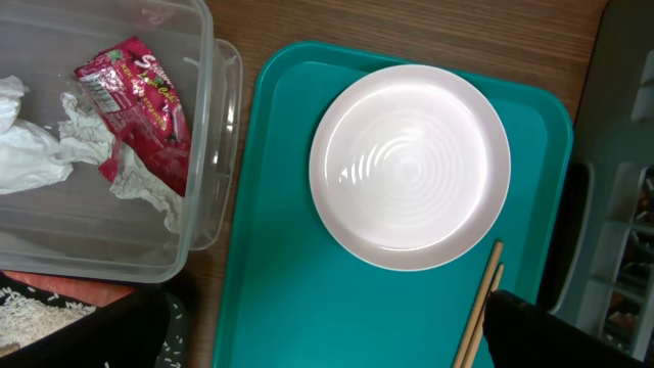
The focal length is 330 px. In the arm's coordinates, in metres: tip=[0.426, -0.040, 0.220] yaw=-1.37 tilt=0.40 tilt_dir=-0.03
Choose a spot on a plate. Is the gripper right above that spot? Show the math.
Plate: at (410, 159)
Spot straight below the gripper: (305, 204)
Gap right in the image ≈ 0.100 m
Gap up in the image ≈ 0.043 m
Image right, in the arm's axes = (cos(yaw), sin(yaw)) = (cos(-1.37), sin(-1.37)) = (0.199, -0.980)
Image up, in the arm's axes = (-sin(yaw), cos(yaw)) = (0.980, 0.199)
Move = gap right × image right + gap up × image up = 0.100 × (0.199, -0.980) + 0.043 × (0.980, 0.199) = (0.062, -0.089) m
New position = tip + move = (0.426, -0.040) + (0.062, -0.089) = (0.488, -0.129) m
Length of the move = √(0.062² + (-0.089)²) = 0.108 m
Lined up (within 0.02 m)? 0.108 ≥ 0.02, so no
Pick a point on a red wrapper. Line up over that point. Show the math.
Red wrapper: at (124, 78)
Spot straight below the gripper: (305, 204)
Gap right in the image ≈ -0.148 m
Gap up in the image ≈ 0.109 m
Image right, in the arm's axes = (cos(yaw), sin(yaw)) = (cos(-1.37), sin(-1.37)) = (0.199, -0.980)
Image up, in the arm's axes = (-sin(yaw), cos(yaw)) = (0.980, 0.199)
Move = gap right × image right + gap up × image up = -0.148 × (0.199, -0.980) + 0.109 × (0.980, 0.199) = (0.077, 0.167) m
New position = tip + move = (0.426, -0.040) + (0.077, 0.167) = (0.503, 0.127) m
Length of the move = √(0.077² + 0.167²) = 0.184 m
Already lined up (within 0.02 m)? 0.184 ≥ 0.02, so no
